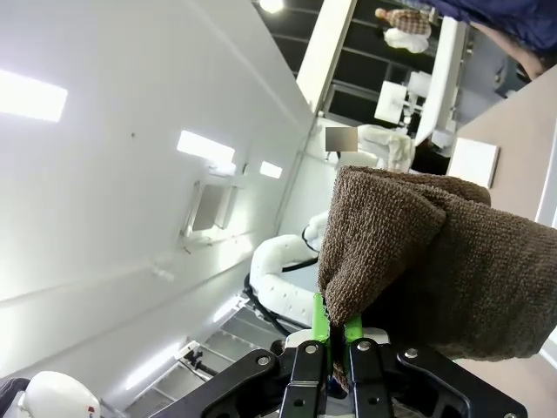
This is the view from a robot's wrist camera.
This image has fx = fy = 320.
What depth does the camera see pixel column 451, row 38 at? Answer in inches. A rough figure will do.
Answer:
Around 63in.
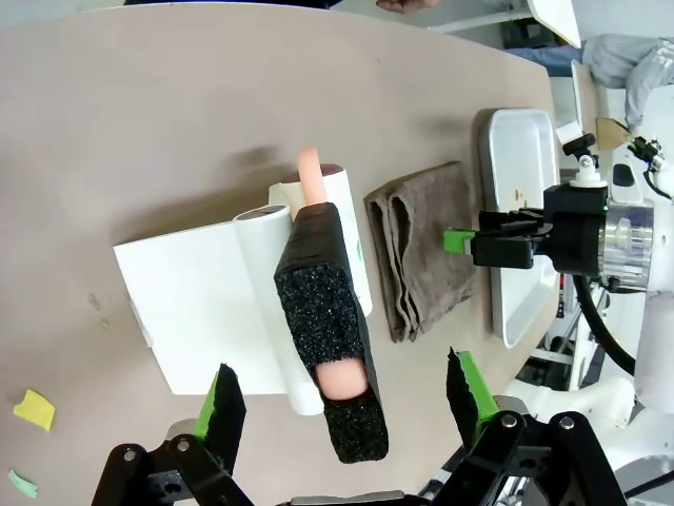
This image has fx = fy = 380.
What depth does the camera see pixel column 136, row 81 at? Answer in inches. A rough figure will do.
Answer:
Around 7in.
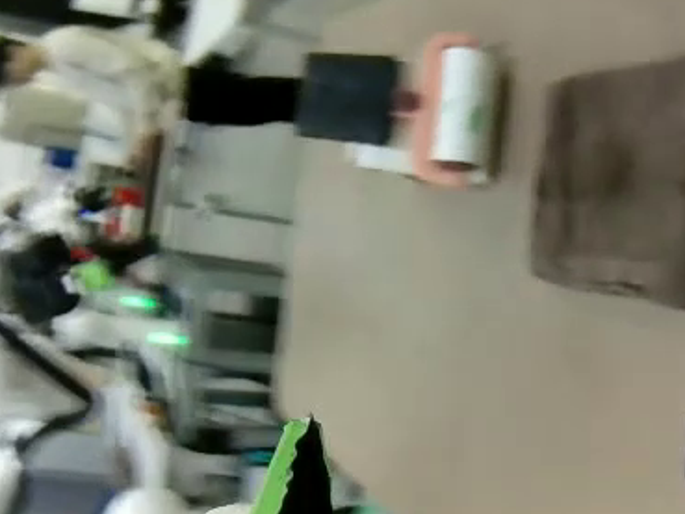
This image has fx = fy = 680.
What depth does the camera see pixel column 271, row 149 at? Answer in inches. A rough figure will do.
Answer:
Around 140in.
